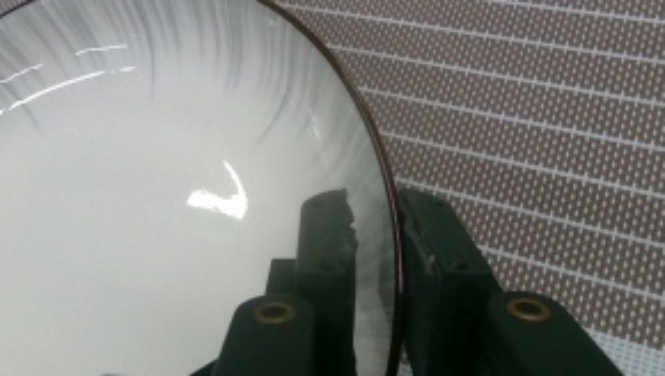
How far are the point at (223,269) and the point at (512,177) from each other in inches? A rough figure will do. Format: JSON
Answer:
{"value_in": 3}
Tell me how far it is between the point at (663,150) and the point at (232,24). Give it in inches. A rough figure will do. Format: JSON
Answer:
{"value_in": 5}
What's the 3D distance the point at (636,81) to the point at (546,35) in inches? A rough figure will do. Format: JSON
Answer:
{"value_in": 1}
Let me know the depth of the striped mat located at (617,67). Give it in inches. A rough figure will do. Format: JSON
Answer:
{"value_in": 5}
